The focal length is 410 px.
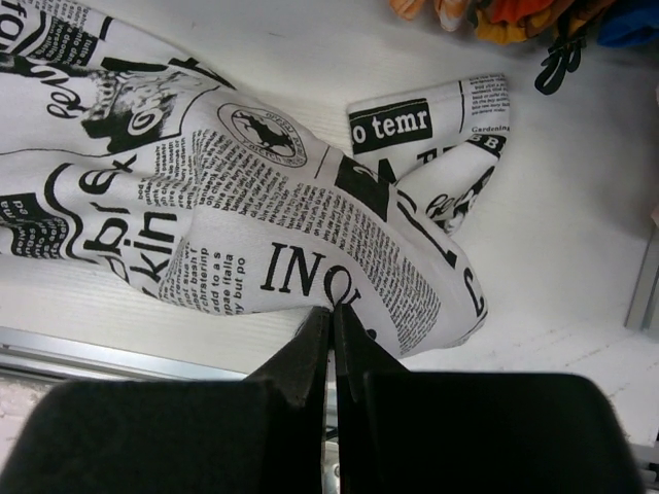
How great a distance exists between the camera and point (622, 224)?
13.33 inches

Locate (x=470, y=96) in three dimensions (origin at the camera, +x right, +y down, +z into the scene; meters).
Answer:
(0.103, -0.116, 0.305)

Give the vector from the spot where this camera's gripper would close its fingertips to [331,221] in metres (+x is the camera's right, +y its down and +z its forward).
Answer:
(0.001, -0.035, 0.015)

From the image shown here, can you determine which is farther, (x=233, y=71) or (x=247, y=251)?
(x=233, y=71)

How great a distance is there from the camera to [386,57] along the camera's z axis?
1.052ft

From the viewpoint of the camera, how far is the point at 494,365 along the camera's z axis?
34.2cm

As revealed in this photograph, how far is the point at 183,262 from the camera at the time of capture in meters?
0.16

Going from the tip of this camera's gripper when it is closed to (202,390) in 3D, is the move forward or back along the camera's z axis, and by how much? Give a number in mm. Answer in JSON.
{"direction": "back", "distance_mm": 115}

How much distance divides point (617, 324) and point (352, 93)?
29.8 centimetres

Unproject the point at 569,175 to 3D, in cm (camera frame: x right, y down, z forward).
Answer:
(19.6, -6.2, 33.4)

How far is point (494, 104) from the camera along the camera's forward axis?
1.014 feet

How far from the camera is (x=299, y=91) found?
1.047 feet

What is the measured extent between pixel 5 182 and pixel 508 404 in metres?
0.23

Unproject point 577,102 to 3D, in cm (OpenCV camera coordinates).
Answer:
(20.0, -12.2, 33.0)

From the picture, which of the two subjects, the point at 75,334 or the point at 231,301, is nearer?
the point at 231,301

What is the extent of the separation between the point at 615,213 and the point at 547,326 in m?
0.11

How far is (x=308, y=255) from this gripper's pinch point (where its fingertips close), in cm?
2.2

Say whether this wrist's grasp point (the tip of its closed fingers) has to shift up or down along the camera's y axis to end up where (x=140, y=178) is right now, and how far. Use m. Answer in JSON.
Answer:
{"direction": "up", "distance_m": 0.054}

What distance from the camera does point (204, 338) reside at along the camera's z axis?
1.079 ft

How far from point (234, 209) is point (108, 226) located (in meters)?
0.07

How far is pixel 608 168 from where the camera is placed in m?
0.34

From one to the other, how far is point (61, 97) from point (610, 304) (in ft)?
1.41

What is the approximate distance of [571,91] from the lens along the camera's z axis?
32.9 centimetres

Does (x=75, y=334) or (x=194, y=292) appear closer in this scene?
(x=194, y=292)

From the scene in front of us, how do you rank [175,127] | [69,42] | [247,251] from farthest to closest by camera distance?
[69,42] > [175,127] > [247,251]

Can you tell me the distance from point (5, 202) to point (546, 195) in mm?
361

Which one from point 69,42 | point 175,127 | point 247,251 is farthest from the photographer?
point 69,42
